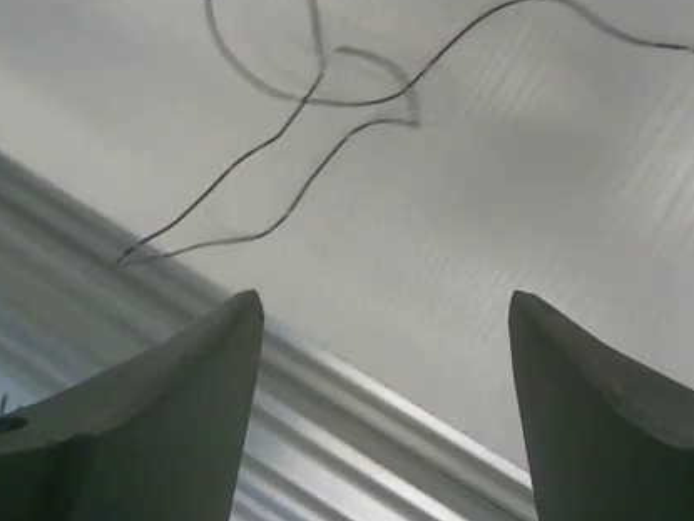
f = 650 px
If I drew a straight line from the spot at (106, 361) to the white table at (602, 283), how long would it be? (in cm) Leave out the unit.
27.1

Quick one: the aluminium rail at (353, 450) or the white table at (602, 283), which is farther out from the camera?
aluminium rail

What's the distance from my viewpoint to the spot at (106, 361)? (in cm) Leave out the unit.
37.8

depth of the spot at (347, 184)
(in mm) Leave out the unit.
303

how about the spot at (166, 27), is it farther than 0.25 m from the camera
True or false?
True

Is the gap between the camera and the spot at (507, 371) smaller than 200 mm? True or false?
False

